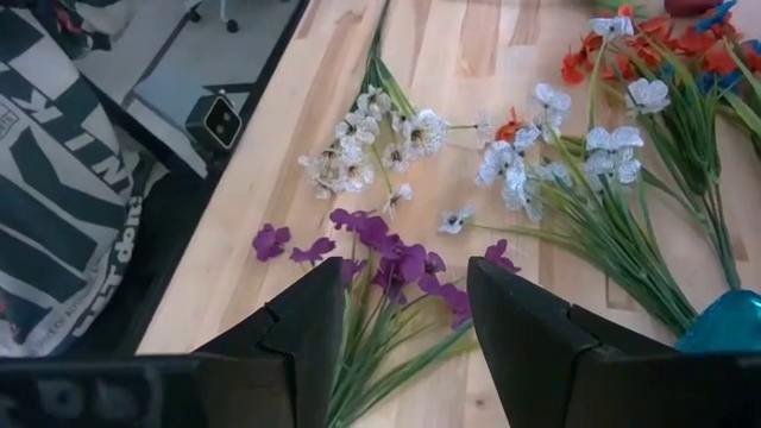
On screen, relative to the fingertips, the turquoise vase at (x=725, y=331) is lower.
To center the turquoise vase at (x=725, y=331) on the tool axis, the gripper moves 5.2 in right and 1.8 in down.
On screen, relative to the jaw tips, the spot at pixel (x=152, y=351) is lower.
